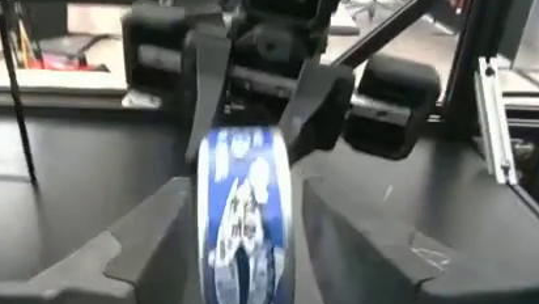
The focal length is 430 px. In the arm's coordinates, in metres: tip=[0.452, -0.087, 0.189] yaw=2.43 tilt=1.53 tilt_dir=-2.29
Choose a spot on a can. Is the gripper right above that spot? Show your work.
Can: pixel (243, 224)
Going straight down, the gripper lands at: (248, 194)
Error right in the picture ~ -0.002 m
Error up in the picture ~ -0.006 m
Picture right, in the arm's axes = (cos(yaw), sin(yaw)) = (cos(2.43), sin(2.43)) = (-0.757, 0.653)
Picture up, in the arm's axes = (-sin(yaw), cos(yaw)) = (-0.653, -0.757)
Move = error right * picture right + error up * picture up = -0.002 * (-0.757, 0.653) + (-0.006) * (-0.653, -0.757) = (0.005, 0.003) m
Target = tip + move = (0.452, -0.087) + (0.005, 0.003) = (0.457, -0.084) m
Distance to move = sqrt(0.005**2 + 0.003**2) = 0.006 m
Lined up (within 0.02 m)? 0.006 < 0.02, so yes
